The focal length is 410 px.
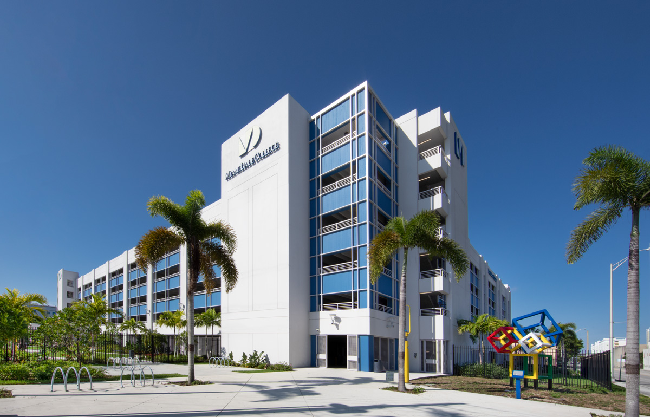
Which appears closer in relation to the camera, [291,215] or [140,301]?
[291,215]

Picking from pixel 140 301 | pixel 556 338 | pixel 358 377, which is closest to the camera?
pixel 556 338

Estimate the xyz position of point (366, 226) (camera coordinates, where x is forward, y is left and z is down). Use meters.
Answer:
(29.84, -3.02, 1.32)

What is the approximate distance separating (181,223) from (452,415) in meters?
15.1

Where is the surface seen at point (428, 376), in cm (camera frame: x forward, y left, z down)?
(2680, -680, 1099)

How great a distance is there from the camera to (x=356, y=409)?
13.8 meters

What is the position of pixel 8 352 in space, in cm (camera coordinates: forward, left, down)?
(2645, 2045, 930)

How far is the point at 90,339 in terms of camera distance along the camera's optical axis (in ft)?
87.5

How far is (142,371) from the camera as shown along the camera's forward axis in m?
18.0

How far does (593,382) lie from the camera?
25.9m

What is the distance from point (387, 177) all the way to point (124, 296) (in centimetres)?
4921

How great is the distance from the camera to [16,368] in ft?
59.2

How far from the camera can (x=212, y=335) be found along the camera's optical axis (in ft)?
127

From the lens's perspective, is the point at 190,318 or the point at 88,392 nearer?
the point at 88,392

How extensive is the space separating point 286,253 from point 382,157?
11.0 m

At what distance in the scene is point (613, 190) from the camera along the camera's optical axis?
13.8 m

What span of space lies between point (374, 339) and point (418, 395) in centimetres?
1165

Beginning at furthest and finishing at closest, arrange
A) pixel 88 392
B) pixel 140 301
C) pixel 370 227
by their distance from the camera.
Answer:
1. pixel 140 301
2. pixel 370 227
3. pixel 88 392

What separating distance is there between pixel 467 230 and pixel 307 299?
1849 centimetres

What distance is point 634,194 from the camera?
1373cm

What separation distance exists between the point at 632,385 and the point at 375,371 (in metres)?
17.8

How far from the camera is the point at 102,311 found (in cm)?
2811

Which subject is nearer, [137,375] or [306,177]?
[137,375]
